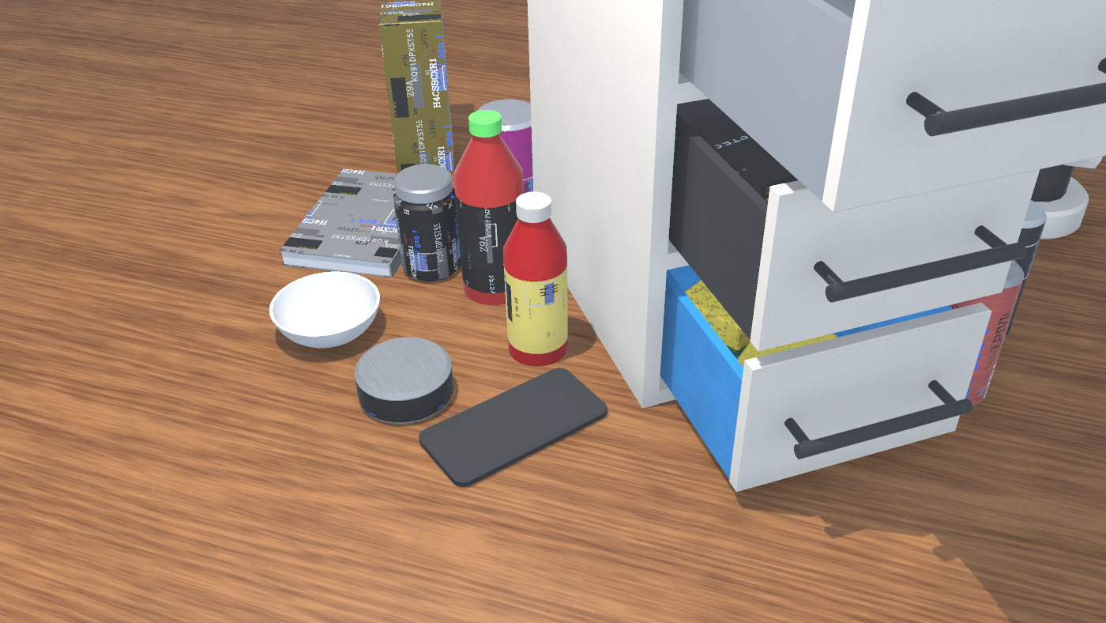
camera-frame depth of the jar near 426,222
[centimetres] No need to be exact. 99
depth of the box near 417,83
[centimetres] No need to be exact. 116
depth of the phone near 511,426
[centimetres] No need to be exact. 86
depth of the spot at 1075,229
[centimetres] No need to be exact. 109
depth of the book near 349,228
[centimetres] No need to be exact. 110
